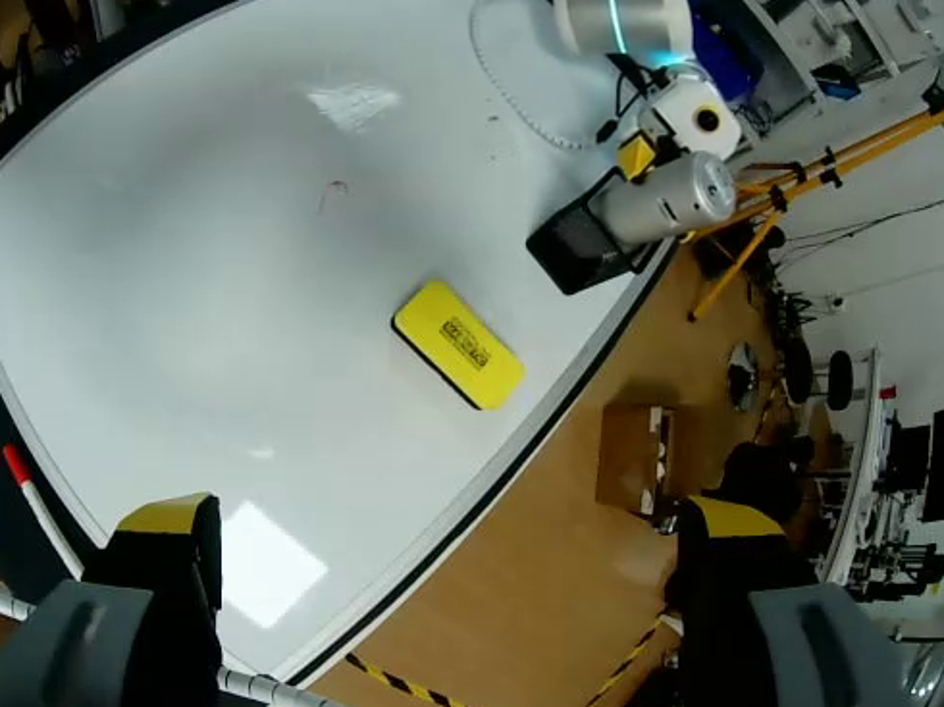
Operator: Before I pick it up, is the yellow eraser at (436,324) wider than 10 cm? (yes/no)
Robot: no
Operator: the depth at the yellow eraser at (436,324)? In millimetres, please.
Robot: 313 mm
